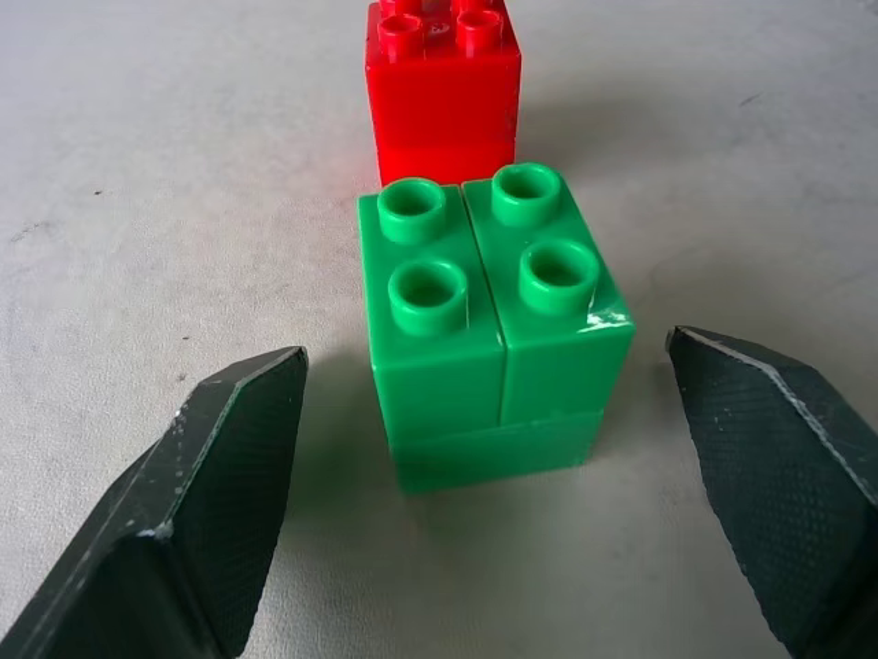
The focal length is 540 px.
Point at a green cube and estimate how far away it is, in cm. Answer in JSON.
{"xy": [563, 312], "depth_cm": 6.9}
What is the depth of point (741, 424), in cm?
7.6
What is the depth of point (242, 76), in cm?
17.3
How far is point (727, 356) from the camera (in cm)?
8.0
